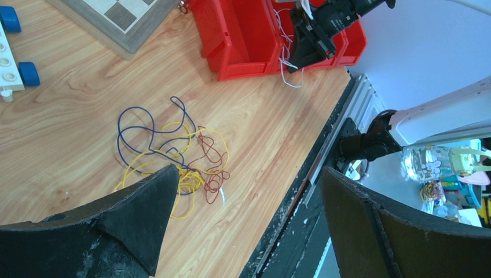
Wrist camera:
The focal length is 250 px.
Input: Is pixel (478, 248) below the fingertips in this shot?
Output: Yes.
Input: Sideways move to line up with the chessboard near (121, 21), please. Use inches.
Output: 6.9 in to the left.
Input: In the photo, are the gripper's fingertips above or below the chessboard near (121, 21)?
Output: Below.
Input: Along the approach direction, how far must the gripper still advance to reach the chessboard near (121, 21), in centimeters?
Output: ~26.0 cm.
